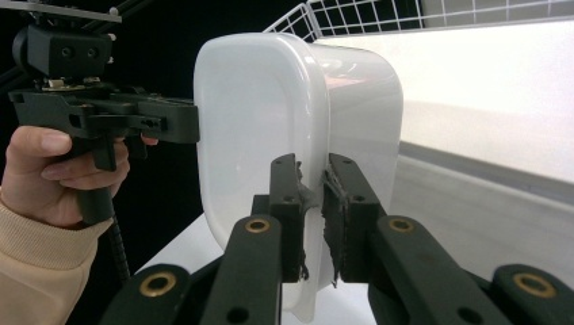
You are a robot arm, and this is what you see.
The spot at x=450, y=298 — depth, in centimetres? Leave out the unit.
4.7
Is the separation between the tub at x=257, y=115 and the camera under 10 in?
yes
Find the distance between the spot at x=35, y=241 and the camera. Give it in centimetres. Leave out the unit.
25.9
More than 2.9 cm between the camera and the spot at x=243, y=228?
yes
